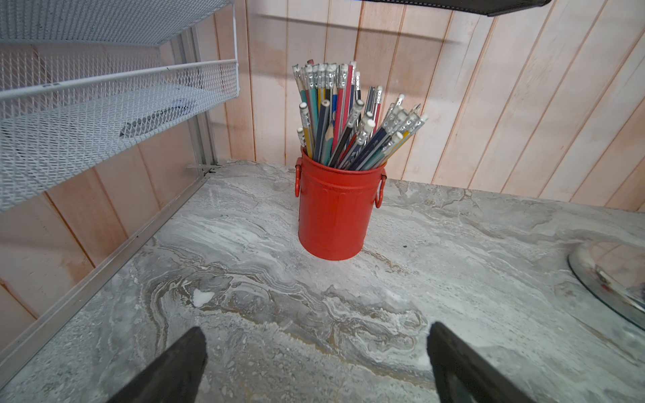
<question>Does the red pencil pot seen at (331, 209) lie farther from the camera than pixel (289, 117)? Reply YES or NO.</question>
<answer>NO</answer>
<question>Estimate the distance from the camera to pixel (299, 278). (in cm)</question>
<answer>25.4 centimeters</answer>
<question>The marble table seen at (245, 307) — depth? (in cm)</question>
<answer>22.3 centimeters</answer>
<question>what depth is pixel (392, 296) at
(in cm)</question>
<answer>24.7 centimeters</answer>
<question>What's the camera's distance to pixel (343, 30)? (in cm)</question>
<answer>37.7 centimeters</answer>
<question>pixel (169, 359) or pixel (363, 120) nearer to camera</question>
<answer>Pixel (169, 359)</answer>
<question>Tell me the distance from the camera to pixel (463, 184). (in cm)</question>
<answer>48.2 centimeters</answer>
<question>Measure how far the marble table seen at (245, 307) and pixel (392, 296) are from each other. (in cm)</question>
<answer>15.5 centimeters</answer>
